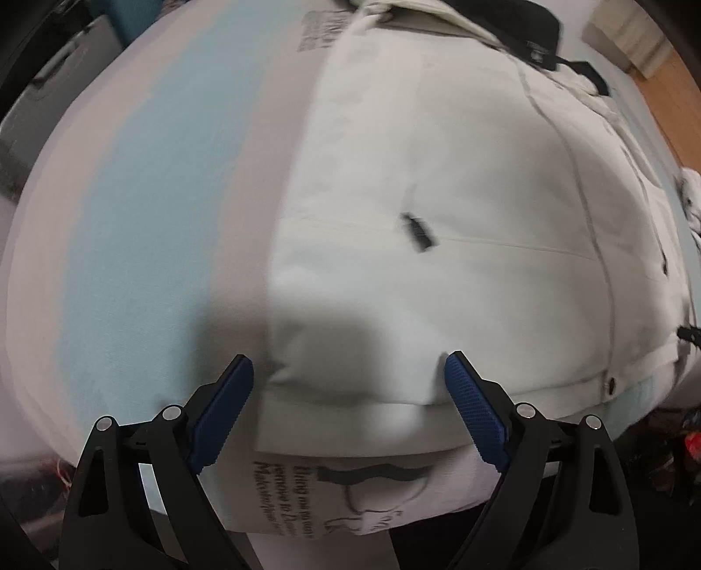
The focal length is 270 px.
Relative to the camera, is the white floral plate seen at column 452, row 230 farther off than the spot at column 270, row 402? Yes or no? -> Can't see any white floral plate
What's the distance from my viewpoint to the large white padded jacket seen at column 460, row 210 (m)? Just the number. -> 0.148
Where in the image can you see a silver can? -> Not found
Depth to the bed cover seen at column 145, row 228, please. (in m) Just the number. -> 0.152
